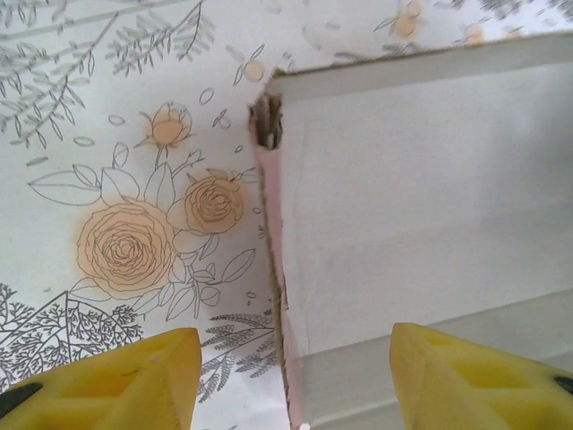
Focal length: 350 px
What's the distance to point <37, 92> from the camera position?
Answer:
Approximately 13.8 centimetres.
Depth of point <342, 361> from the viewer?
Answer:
Roughly 18.1 centimetres.
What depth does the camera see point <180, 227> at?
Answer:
It's 15.6 centimetres away.
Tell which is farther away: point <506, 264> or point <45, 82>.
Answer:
point <506, 264>
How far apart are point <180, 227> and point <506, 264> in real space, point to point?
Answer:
I get 18.8 centimetres.
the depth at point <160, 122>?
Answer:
Point <160, 122> sits about 15.2 centimetres away.
